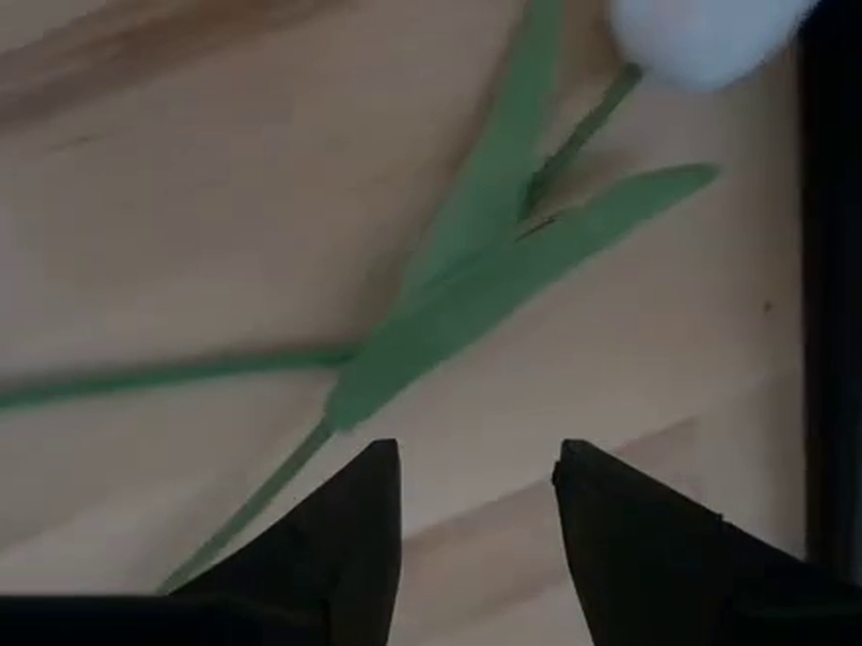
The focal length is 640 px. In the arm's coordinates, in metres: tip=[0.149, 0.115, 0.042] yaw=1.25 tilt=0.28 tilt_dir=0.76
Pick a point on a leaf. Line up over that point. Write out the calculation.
Leaf: pixel (422, 339)
Going straight down, the gripper lands at: (412, 328)
Offset right in the image: about 0.003 m
Offset up in the image: about -0.004 m
Image right, in the arm's axes = (cos(yaw), sin(yaw)) = (cos(1.25), sin(1.25)) = (0.315, 0.949)
Image up, in the arm's axes = (-sin(yaw), cos(yaw)) = (-0.949, 0.315)
Move = offset right * image right + offset up * image up = 0.003 * (0.315, 0.949) + (-0.004) * (-0.949, 0.315) = (0.005, 0.002) m
Goal = tip + move = (0.149, 0.115) + (0.005, 0.002) = (0.154, 0.117) m
Length of the move = sqrt(0.005^2 + 0.002^2) = 0.005 m
Lined up before moving (within 0.02 m)? 0.005 < 0.02, so yes
